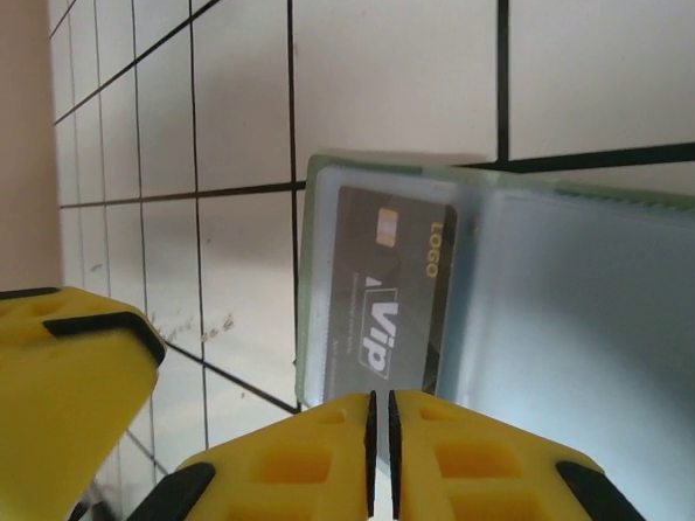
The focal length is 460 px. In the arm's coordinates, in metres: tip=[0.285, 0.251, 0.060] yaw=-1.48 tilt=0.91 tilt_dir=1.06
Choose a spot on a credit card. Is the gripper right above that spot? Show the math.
Credit card: pixel (393, 252)
Going straight down, the gripper lands at: (497, 374)
Gap right in the image ≈ -0.035 m
Gap up in the image ≈ 0.032 m
Image right, in the arm's axes = (cos(yaw), sin(yaw)) = (cos(-1.48), sin(-1.48)) = (0.091, -0.996)
Image up, in the arm's axes = (-sin(yaw), cos(yaw)) = (0.996, 0.091)
Move = gap right × image right + gap up × image up = -0.035 × (0.091, -0.996) + 0.032 × (0.996, 0.091) = (0.029, 0.038) m
Target = tip + move = (0.285, 0.251) + (0.029, 0.038) = (0.314, 0.289) m
Distance to move = √(0.029² + 0.038²) = 0.048 m
Lined up (within 0.02 m)? 0.048 ≥ 0.02, so no
